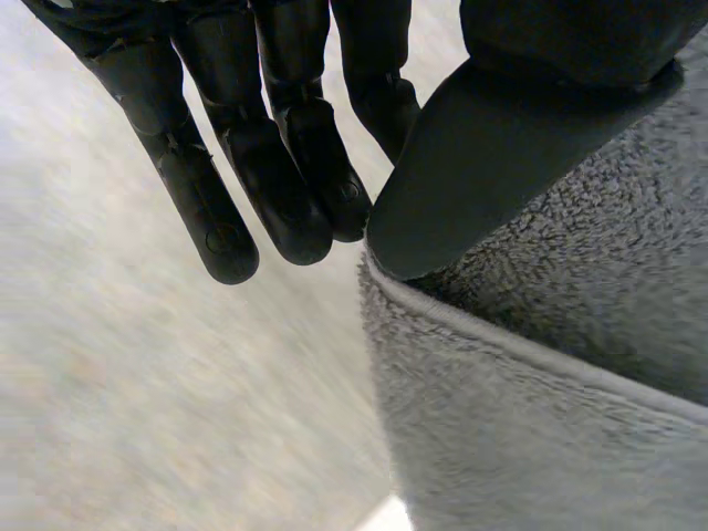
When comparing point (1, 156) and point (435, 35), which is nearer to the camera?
point (1, 156)

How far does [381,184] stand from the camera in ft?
2.305

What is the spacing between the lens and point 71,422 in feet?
1.722

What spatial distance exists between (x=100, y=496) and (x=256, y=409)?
0.670 feet

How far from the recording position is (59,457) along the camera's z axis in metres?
0.515

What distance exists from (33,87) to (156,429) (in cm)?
48.2

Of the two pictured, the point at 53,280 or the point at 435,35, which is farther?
the point at 435,35

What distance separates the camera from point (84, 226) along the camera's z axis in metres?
0.565

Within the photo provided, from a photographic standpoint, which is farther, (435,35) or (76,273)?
(435,35)

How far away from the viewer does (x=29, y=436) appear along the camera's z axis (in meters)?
0.511

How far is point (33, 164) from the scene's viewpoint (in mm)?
561

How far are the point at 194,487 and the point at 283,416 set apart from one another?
0.139 metres

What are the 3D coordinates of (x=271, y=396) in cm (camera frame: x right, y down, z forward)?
(-11.5, 17.5, 59.6)

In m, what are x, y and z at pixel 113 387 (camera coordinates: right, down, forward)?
(-0.305, 0.150, 0.543)

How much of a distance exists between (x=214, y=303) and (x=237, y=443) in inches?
7.41

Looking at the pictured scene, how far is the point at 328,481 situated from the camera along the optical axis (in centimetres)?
59.6

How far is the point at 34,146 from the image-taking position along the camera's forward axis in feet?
1.852

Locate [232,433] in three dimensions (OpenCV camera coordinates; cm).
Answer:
(-16.2, 21.7, 57.3)

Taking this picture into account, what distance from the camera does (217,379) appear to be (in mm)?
579

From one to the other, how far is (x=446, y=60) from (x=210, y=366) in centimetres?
62.3

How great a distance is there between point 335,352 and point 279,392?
3.80 inches
